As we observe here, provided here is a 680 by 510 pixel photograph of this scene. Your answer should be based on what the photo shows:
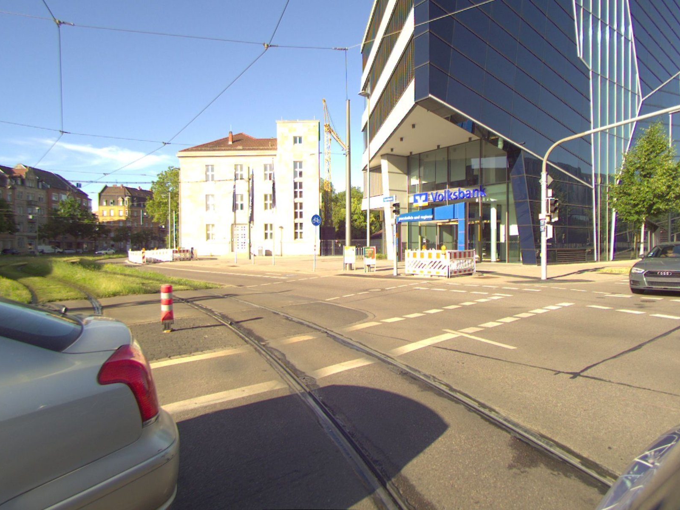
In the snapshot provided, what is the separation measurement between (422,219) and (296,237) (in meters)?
19.5

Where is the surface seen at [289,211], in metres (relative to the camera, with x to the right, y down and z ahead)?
(-6.01, -4.98, 49.37)

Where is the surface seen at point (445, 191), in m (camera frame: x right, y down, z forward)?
(7.73, -4.53, 31.86)

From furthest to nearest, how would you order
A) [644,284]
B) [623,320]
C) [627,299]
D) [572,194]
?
[572,194], [644,284], [627,299], [623,320]

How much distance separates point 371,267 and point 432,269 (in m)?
5.08

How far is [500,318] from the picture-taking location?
26.7ft

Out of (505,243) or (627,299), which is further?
(505,243)

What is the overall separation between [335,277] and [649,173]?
17443mm

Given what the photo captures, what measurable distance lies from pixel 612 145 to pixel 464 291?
85.2ft

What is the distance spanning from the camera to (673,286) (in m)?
11.2

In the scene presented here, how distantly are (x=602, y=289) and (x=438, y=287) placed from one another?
443 centimetres

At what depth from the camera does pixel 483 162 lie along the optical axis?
2964 centimetres

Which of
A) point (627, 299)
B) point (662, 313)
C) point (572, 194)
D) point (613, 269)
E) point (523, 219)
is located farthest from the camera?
point (572, 194)

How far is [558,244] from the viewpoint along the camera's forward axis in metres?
26.5

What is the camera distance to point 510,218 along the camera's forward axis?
28.2m

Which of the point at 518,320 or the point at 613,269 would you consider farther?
the point at 613,269

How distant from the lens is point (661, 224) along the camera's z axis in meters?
37.9

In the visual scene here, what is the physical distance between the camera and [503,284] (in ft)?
45.7

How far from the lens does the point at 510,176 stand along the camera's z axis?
28.0 metres

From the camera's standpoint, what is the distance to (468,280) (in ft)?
50.0

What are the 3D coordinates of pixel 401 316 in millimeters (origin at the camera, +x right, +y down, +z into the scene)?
(1194, 1167, 8452)

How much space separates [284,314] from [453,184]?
25.4 m

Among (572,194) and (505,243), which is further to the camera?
(505,243)
